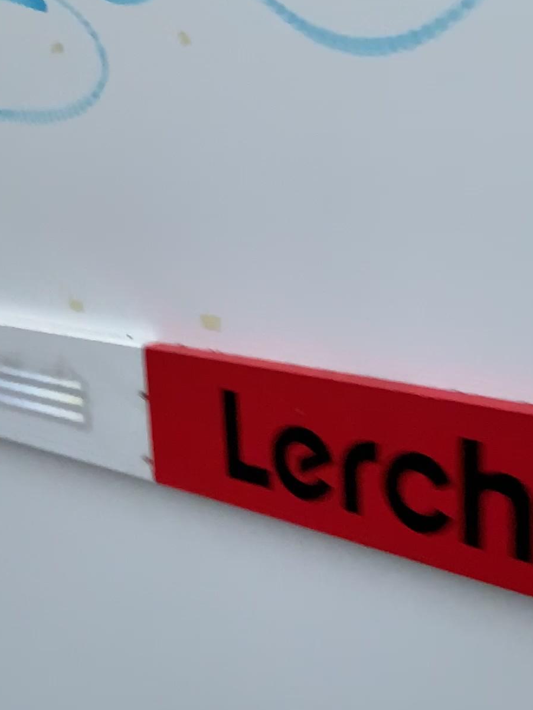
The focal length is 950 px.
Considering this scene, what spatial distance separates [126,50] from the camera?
0.88 m

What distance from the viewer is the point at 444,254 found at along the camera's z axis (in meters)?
0.73

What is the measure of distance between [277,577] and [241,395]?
0.61ft

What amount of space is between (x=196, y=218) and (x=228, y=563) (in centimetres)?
35

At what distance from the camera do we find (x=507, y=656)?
2.59ft

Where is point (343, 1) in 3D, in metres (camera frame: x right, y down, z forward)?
(0.06, -0.28, 0.72)

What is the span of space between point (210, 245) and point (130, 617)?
0.46 m

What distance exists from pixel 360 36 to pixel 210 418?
14.8 inches

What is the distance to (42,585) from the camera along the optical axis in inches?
46.5

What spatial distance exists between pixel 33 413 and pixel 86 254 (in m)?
0.21

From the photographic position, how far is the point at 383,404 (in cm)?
77

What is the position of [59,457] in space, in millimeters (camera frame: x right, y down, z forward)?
(-237, 118, 1090)

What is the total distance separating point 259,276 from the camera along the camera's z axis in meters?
0.85

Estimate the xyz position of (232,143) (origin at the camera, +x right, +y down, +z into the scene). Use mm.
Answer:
(-30, -187, 827)

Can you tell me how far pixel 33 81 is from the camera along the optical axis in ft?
3.19

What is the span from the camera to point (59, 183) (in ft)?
3.22

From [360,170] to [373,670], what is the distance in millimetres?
448

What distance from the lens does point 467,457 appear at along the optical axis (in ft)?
2.43
